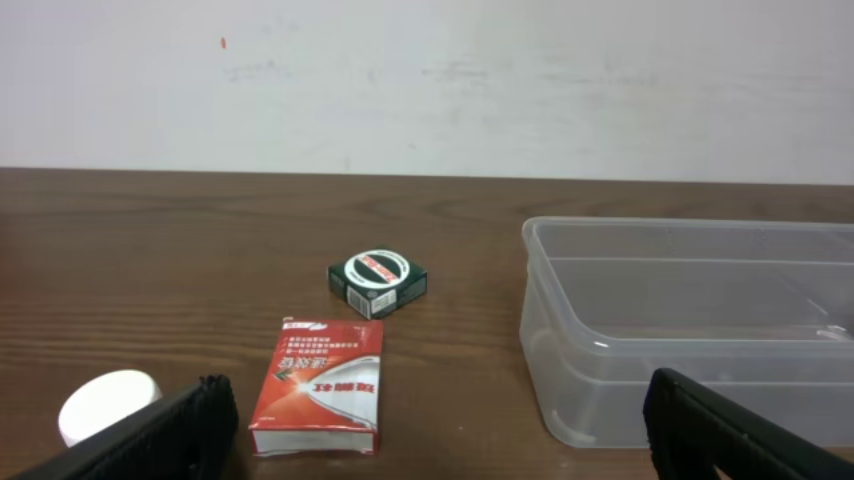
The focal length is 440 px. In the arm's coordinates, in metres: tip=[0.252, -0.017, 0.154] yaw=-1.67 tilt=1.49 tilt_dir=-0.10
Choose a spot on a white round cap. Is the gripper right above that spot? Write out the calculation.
White round cap: at (123, 391)
Spot straight below the gripper: below the image
Gap right in the image: about -0.114 m
Gap up in the image: about 0.046 m
Image right, in the arm's axes = (cos(yaw), sin(yaw)) = (cos(-1.67), sin(-1.67)) = (-0.099, -0.995)
Image up, in the arm's axes = (-sin(yaw), cos(yaw)) = (0.995, -0.099)
Move = gap right * image right + gap up * image up = -0.114 * (-0.099, -0.995) + 0.046 * (0.995, -0.099) = (0.057, 0.109) m
Goal = tip + move = (0.252, -0.017) + (0.057, 0.109) = (0.309, 0.092) m
Length of the move = sqrt(0.057^2 + 0.109^2) = 0.123 m
Lined up (within 0.02 m)? 0.123 >= 0.02, so no
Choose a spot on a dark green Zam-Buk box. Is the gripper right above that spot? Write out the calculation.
Dark green Zam-Buk box: at (378, 280)
Spot straight below the gripper: below the image
Gap right in the image: about -0.035 m
Gap up in the image: about 0.230 m
Image right, in the arm's axes = (cos(yaw), sin(yaw)) = (cos(-1.67), sin(-1.67)) = (-0.099, -0.995)
Image up, in the arm's axes = (-sin(yaw), cos(yaw)) = (0.995, -0.099)
Move = gap right * image right + gap up * image up = -0.035 * (-0.099, -0.995) + 0.230 * (0.995, -0.099) = (0.232, 0.012) m
Goal = tip + move = (0.252, -0.017) + (0.232, 0.012) = (0.484, -0.005) m
Length of the move = sqrt(0.232^2 + 0.012^2) = 0.232 m
Lined up (within 0.02 m)? 0.232 >= 0.02, so no
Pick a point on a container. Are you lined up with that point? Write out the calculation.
Container: at (710, 299)
Spot straight below the gripper: below the image
Gap right in the image: about 0.234 m
Gap up in the image: about 0.210 m
Image right, in the arm's axes = (cos(yaw), sin(yaw)) = (cos(-1.67), sin(-1.67)) = (-0.099, -0.995)
Image up, in the arm's axes = (-sin(yaw), cos(yaw)) = (0.995, -0.099)
Move = gap right * image right + gap up * image up = 0.234 * (-0.099, -0.995) + 0.210 * (0.995, -0.099) = (0.186, -0.254) m
Goal = tip + move = (0.252, -0.017) + (0.186, -0.254) = (0.438, -0.271) m
Length of the move = sqrt(0.186^2 + (-0.254)^2) = 0.315 m
Lined up (within 0.02 m)? 0.315 >= 0.02, so no
